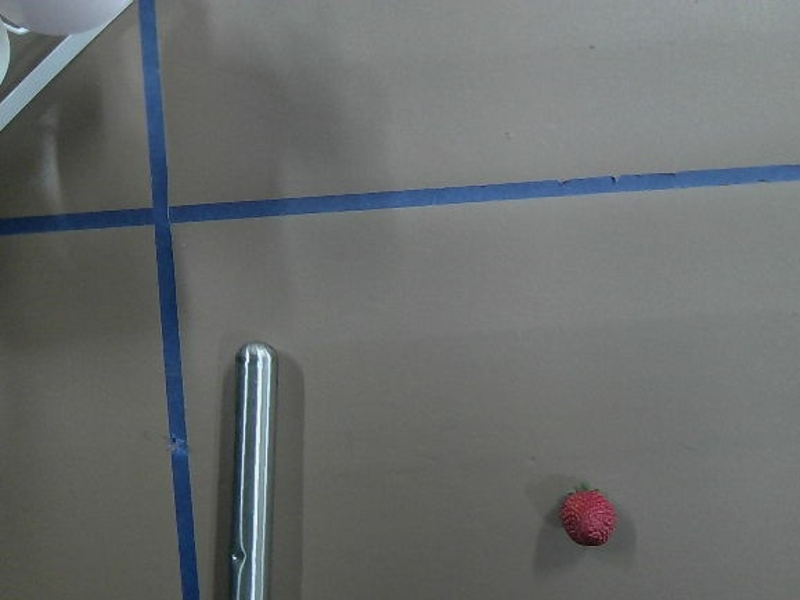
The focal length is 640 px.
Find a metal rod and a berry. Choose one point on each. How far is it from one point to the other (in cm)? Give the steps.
Metal rod: pixel (256, 359), depth ≈ 35.8 cm
Berry: pixel (588, 516), depth ≈ 35.3 cm
Gap in the image plane ≈ 20.2 cm
Depth gap = 35.8 - 35.3 = 0.5 cm
Straight-line distance = √(gap in the image plane² + depth gap²) = √(20.2² + 0.5²) = 20.2 cm
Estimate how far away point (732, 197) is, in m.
0.377
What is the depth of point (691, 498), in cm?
37.9
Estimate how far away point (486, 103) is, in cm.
37.6
